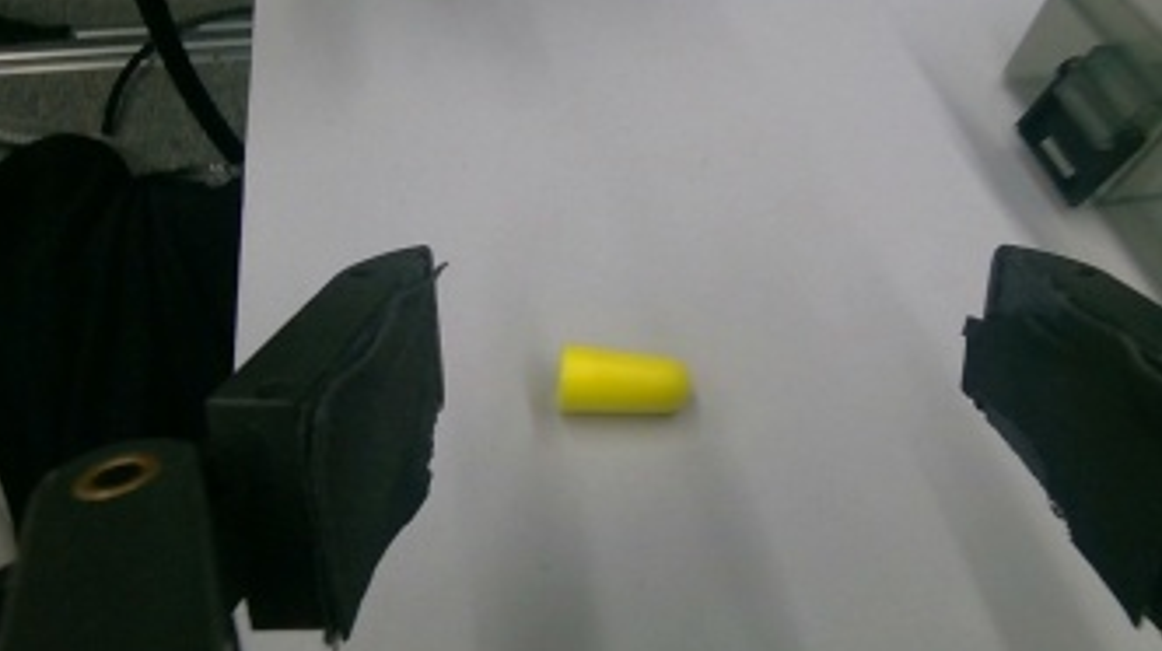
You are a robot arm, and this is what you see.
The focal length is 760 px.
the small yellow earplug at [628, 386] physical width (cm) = 1.2
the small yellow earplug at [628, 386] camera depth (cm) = 13.8
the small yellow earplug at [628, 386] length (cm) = 2.5
